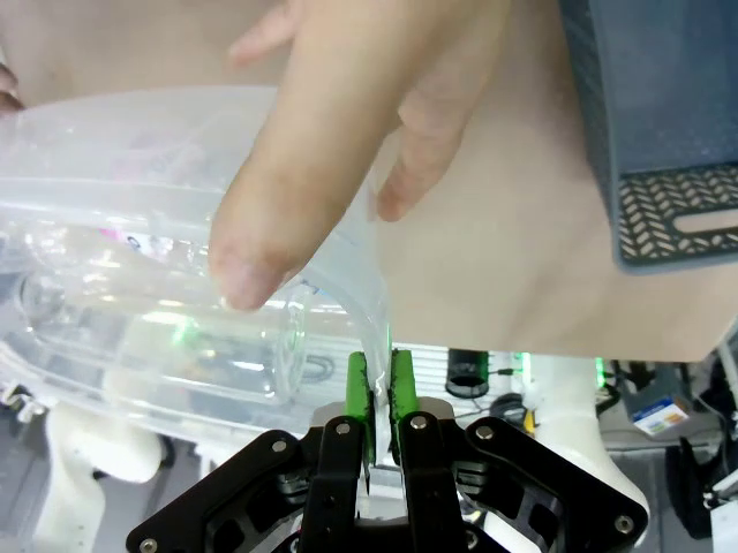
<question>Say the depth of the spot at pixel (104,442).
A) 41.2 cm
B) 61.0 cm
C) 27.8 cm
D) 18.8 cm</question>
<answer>B</answer>
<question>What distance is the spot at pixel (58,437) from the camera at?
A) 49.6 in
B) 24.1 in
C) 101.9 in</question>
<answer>B</answer>
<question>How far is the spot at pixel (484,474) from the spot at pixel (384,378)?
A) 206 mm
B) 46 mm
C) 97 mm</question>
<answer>B</answer>
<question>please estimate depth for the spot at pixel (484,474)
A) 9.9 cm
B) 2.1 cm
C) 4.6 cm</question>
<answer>A</answer>
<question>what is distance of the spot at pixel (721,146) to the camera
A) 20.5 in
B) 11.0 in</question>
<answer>B</answer>
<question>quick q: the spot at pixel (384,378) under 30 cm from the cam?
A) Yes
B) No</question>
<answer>A</answer>
